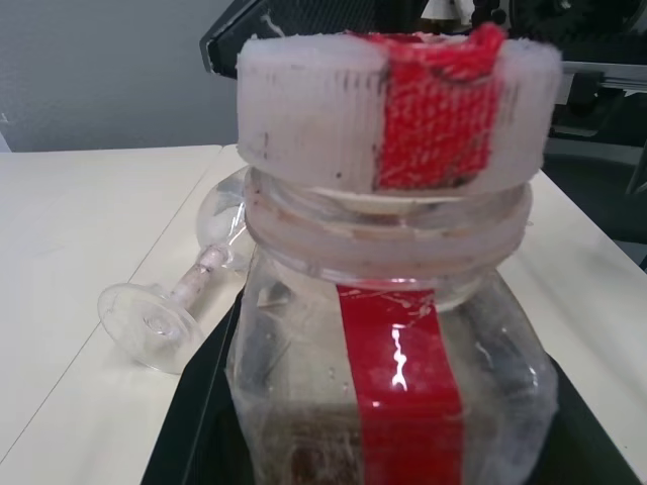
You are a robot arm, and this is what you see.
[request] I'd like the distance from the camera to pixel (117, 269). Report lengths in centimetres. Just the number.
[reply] 33.3
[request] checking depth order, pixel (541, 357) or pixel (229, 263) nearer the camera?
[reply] pixel (541, 357)
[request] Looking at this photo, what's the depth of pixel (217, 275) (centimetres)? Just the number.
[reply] 30.6
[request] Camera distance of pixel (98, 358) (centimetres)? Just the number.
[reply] 25.3
